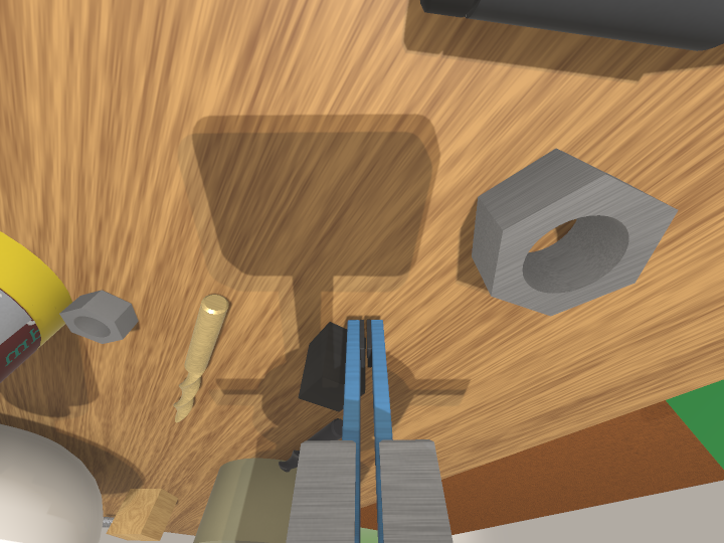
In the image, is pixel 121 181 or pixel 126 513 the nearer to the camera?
pixel 121 181

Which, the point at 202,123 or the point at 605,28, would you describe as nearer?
the point at 605,28

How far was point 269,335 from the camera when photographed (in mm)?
127

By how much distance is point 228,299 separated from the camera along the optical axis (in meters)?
0.114

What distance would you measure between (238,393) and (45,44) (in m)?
0.156

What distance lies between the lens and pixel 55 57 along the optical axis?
0.215ft

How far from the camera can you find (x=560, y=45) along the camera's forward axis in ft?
0.204

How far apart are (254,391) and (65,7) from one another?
15.9cm

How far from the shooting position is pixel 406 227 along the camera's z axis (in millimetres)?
92

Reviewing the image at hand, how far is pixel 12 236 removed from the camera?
0.318 feet

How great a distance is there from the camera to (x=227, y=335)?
12.8cm

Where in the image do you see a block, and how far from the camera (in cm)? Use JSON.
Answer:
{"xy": [328, 369], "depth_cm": 10.4}

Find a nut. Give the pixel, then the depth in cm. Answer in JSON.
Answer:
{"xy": [579, 252], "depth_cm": 8.5}

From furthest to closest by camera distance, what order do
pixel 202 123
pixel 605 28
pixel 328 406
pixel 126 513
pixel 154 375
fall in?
pixel 126 513, pixel 154 375, pixel 328 406, pixel 202 123, pixel 605 28

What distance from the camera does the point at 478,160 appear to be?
78 mm

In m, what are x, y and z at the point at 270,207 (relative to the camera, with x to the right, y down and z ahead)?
(-0.029, -0.020, 0.088)

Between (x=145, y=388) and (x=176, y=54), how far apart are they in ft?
0.560

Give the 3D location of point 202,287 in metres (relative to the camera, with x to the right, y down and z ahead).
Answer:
(-0.062, 0.006, 0.110)

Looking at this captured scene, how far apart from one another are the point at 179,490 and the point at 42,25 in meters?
0.374
